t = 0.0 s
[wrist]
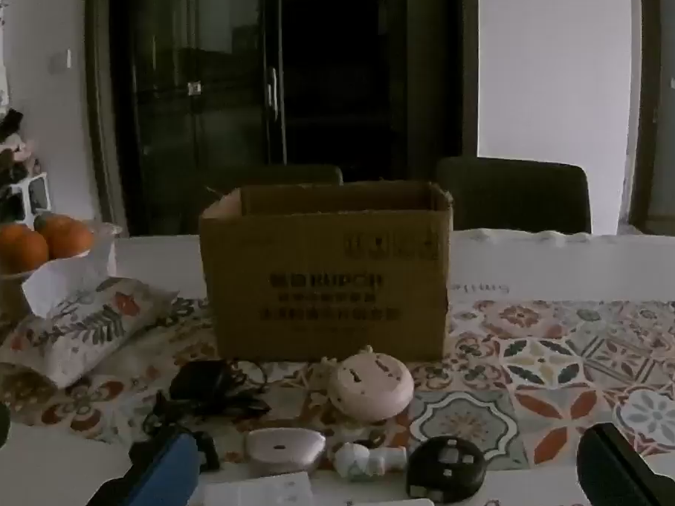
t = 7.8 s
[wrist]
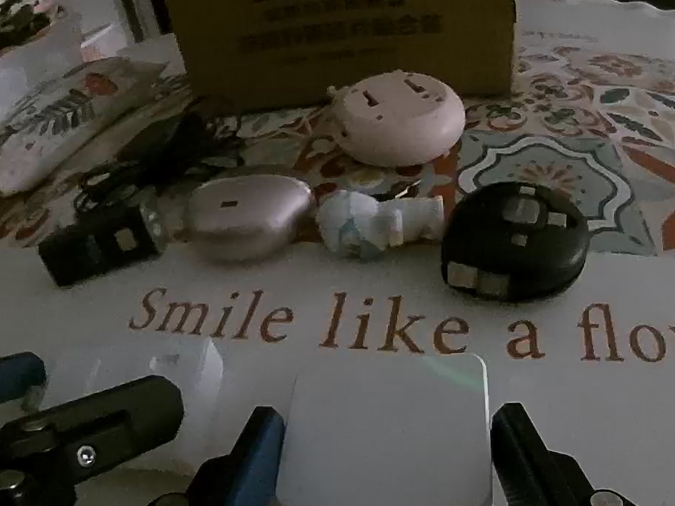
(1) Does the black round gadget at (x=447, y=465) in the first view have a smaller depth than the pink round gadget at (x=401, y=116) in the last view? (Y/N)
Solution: N
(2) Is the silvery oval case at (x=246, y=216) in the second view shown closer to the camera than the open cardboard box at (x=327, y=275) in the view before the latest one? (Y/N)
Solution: Y
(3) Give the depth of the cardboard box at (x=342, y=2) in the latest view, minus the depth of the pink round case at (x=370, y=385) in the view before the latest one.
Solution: -5.1 inches
